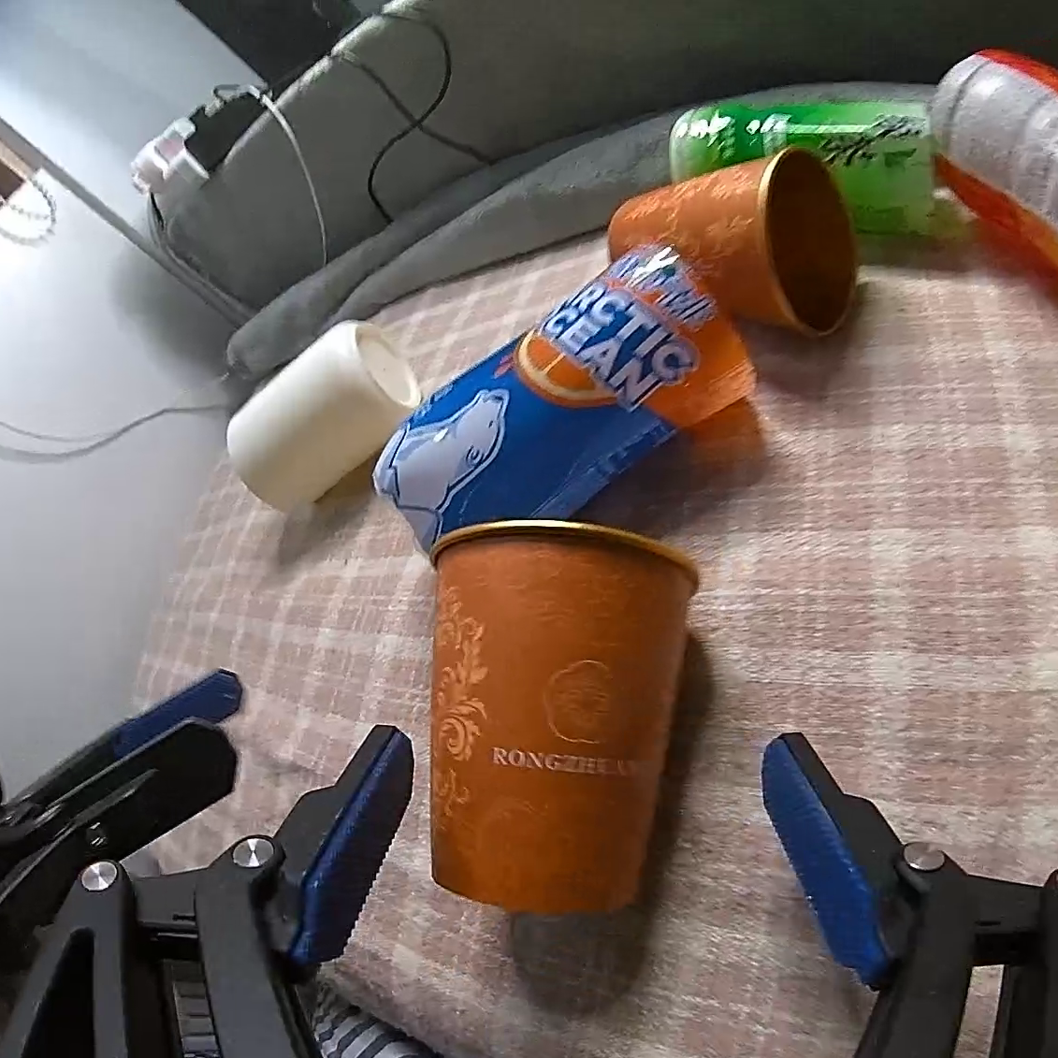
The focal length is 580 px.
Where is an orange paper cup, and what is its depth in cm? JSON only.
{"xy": [560, 632], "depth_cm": 11.8}
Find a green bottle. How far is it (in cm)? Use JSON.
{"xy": [877, 147], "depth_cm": 15.2}
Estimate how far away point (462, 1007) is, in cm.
15.2
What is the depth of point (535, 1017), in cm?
14.1
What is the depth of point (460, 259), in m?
0.338
